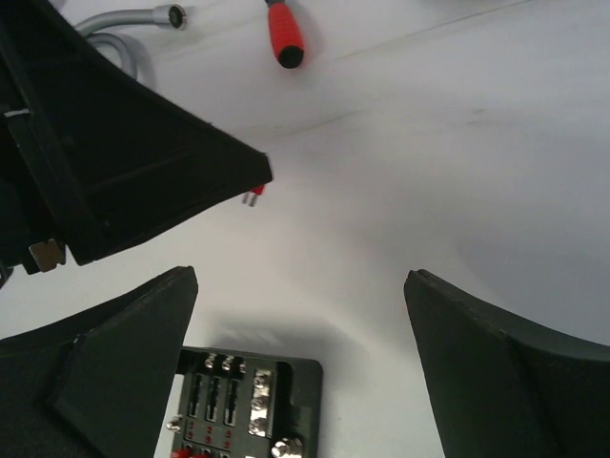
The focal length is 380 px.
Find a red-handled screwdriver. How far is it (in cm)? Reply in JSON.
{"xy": [287, 38], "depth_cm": 26.2}
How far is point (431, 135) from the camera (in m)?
0.214
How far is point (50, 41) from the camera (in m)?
0.111
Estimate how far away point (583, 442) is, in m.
0.056
